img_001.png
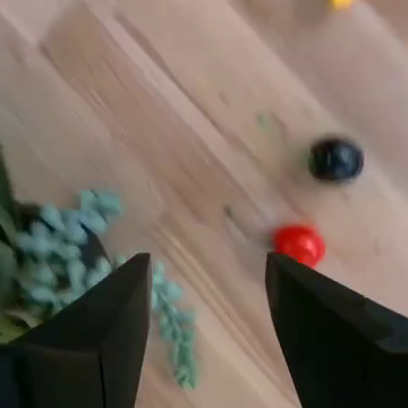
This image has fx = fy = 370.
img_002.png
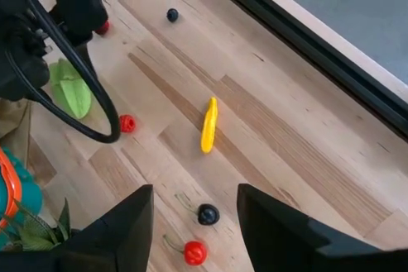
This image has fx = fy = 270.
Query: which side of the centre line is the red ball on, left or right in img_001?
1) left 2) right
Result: 2
